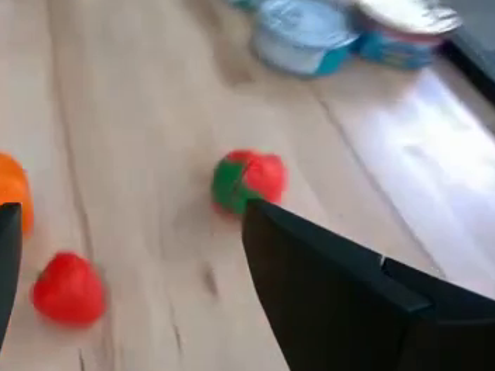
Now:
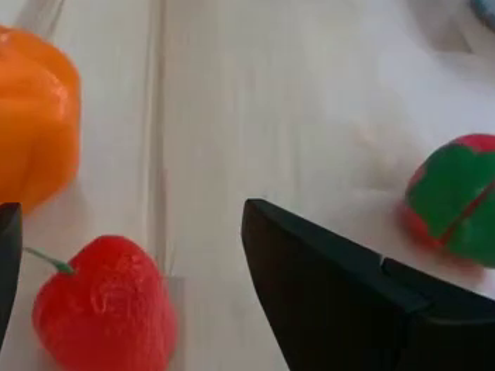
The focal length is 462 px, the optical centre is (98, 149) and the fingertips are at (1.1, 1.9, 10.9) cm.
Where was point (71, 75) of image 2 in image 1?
[20, 172]
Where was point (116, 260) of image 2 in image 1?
[67, 264]
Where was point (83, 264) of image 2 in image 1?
[50, 270]
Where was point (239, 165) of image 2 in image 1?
[124, 190]
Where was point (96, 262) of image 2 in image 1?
[57, 268]
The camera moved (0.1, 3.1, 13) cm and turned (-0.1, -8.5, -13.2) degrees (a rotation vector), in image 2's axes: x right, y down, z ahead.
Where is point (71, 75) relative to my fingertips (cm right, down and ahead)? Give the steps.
In image 1: (20, 172)
Lens distortion: small
Corrected for the turn = (20, 172) rotated by (0.1, 8.5, 13.2) degrees = (86, 161)
Shift in y = 161 - 75 = 86 px
Pixels from centre = 161 - 149 = 12 px
Depth = (focal length * move down - pixels from centre * move ahead) / shift = (462 * 3.1 - 12 * 13) / 86 = (1432.2 - 156) / 86 = 1276.2 / 86 = 14.8 cm
Right of the camera = (x - centre x) * depth / focal length = (71 - 98) * 14.8 / 462 = -0.9 cm
Down from the camera = (y - centre y) * depth / focal length = (75 - 149) * 14.8 / 462 = -2.4 cm
Offset = (right, down, depth) - fingertips = (-0.9, -2.4, 14.8) - (1.1, 1.9, 10.9) = (-2.0, -4.3, 3.9) cm
Between the fingers? no
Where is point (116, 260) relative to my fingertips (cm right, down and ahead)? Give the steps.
In image 1: (67, 264)
Lens distortion: small
Corrected for the turn = (67, 264) rotated by (0.1, 8.5, 13.2) degrees = (110, 261)
Shift in x = 110 - 116 = -6 px, too small to triangulate
Depth by eye ~ 12.7 cm
Right of the camera = (x - centre x) * depth / focal length = (116 - 98) * 12.7 / 462 = 0.5 cm
Down from the camera = (y - centre y) * depth / focal length = (260 - 149) * 12.7 / 462 = 3.1 cm
Offset = (right, down, depth) - fingertips = (0.5, 3.1, 12.7) - (1.1, 1.9, 10.9) = (-0.6, 1.2, 1.8) cm
Between the fingers? maybe
